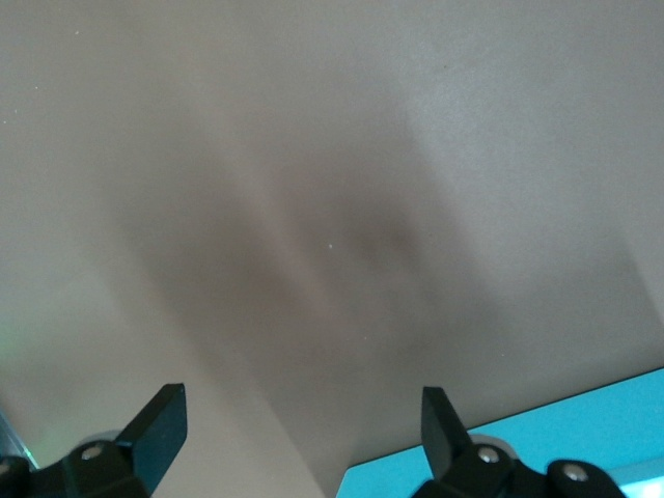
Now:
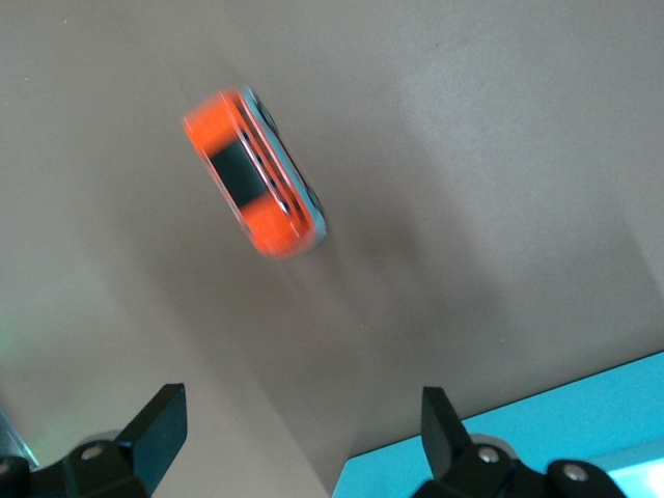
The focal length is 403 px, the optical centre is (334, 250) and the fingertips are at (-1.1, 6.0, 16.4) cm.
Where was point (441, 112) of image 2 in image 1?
[448, 132]
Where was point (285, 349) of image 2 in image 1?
[288, 357]
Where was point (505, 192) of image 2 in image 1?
[509, 211]
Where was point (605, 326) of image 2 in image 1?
[604, 343]
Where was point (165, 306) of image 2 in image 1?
[168, 312]
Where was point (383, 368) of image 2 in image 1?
[384, 379]
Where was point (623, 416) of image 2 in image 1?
[624, 432]
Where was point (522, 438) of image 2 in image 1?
[522, 448]
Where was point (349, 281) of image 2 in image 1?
[353, 294]
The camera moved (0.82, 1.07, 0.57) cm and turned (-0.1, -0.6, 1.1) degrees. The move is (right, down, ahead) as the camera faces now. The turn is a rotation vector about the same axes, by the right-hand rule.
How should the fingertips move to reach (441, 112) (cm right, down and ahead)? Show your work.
Match in image 1: (448, 132)
Lens distortion: small
With the camera's turn undone = (448, 132) rotated by (0.1, 0.6, -1.1) degrees = (450, 129)
Disparity in y = 129 − 112 = 17 px
Pixels from centre = 129 − 250 = -121 px
Depth = (focal length × move down − pixels from centre × move ahead) / disparity = (403 × 1.07 − (-121) × 0.57) / 17 = (431.21 − (-68.97)) / 17 = 500.18 / 17 = 29.4 cm
Right of the camera = (x − centre x) × depth / focal length = (441 − 334) × 29.4 / 403 = 7.8 cm
Down from the camera = (y − centre y) × depth / focal length = (112 − 250) × 29.4 / 403 = -10.1 cm
Offset = (right, down, depth) − fingertips = (7.8, -10.1, 29.4) − (-1.1, 6.0, 16.4) = (8.9, -16.1, 13.0) cm
Is that point where the fingertips would close? no
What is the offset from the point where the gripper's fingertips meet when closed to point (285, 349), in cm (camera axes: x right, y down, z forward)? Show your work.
Match in image 1: (288, 357)
Lens distortion: small
With the camera's turn undone = (288, 357) rotated by (0.1, 0.6, -1.1) degrees = (294, 357)
Disparity in x = 294 − 285 = 9 px, too small to triangulate
Depth ≈ 36.8 cm
Right of the camera = (x − centre x) × depth / focal length = (285 − 334) × 36.8 / 403 = -4.5 cm
Down from the camera = (y − centre y) × depth / focal length = (349 − 250) × 36.8 / 403 = 9.0 cm
Offset = (right, down, depth) − fingertips = (-4.5, 9.0, 36.8) − (-1.1, 6.0, 16.4) = (-3.4, 3.0, 20.4) cm
Is that point where the fingertips would close? no
